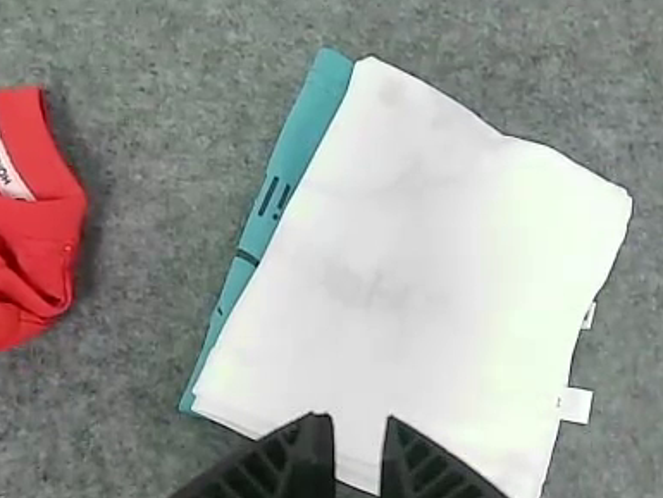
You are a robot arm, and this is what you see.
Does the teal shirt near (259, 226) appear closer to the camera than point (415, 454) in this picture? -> no
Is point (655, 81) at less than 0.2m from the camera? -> no
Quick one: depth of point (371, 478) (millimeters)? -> 292mm
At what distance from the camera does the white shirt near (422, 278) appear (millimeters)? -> 318mm
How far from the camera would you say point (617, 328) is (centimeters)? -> 37.3cm
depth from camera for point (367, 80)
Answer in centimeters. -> 32.6cm
